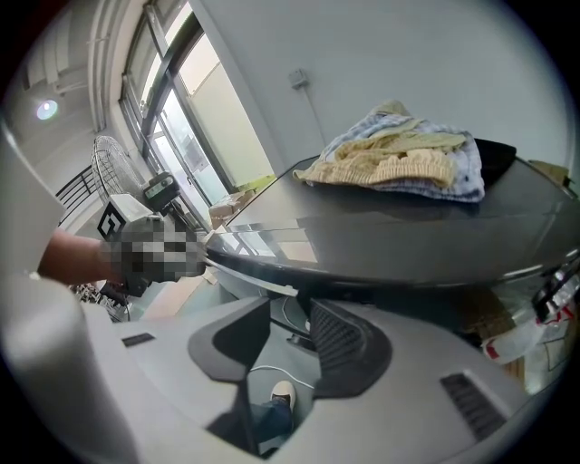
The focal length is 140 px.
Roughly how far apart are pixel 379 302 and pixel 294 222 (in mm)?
104

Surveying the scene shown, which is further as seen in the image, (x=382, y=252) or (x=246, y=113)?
(x=246, y=113)

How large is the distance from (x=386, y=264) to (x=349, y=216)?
0.06 m

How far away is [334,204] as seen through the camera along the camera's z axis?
147mm

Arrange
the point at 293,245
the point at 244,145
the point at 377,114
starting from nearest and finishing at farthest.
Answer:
1. the point at 293,245
2. the point at 377,114
3. the point at 244,145

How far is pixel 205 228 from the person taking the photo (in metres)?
2.88

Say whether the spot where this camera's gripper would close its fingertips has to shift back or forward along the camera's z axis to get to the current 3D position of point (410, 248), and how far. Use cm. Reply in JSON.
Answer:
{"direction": "back", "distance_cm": 3.7}

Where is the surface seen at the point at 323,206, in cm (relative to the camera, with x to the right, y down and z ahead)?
(3.8, -2.8, 14.8)

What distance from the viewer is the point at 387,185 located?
114 mm

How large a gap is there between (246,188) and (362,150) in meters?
1.68

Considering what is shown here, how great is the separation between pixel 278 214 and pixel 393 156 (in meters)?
0.14

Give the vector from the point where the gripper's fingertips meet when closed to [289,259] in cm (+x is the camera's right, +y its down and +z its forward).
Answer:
(0.7, -2.9, 0.6)

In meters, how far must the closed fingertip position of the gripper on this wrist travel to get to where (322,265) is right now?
0.04

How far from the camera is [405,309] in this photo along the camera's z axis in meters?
0.07

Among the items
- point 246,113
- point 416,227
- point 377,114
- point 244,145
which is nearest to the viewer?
point 416,227

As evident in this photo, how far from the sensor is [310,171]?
0.21 m

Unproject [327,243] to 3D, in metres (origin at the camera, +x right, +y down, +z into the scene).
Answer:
(0.031, 0.010, 0.110)

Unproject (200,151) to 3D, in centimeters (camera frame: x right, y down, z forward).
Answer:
(-116.9, -104.7, 146.9)

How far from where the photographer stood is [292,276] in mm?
107

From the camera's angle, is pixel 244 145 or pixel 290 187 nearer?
pixel 290 187

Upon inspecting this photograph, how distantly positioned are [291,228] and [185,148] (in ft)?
7.87

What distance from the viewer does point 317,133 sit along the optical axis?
634mm

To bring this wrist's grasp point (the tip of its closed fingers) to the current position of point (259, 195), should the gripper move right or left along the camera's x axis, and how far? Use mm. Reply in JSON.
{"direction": "left", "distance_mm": 66}

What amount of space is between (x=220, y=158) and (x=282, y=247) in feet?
6.01

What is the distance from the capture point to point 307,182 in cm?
23.6

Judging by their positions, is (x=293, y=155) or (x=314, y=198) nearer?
(x=314, y=198)

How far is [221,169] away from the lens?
1.55 meters
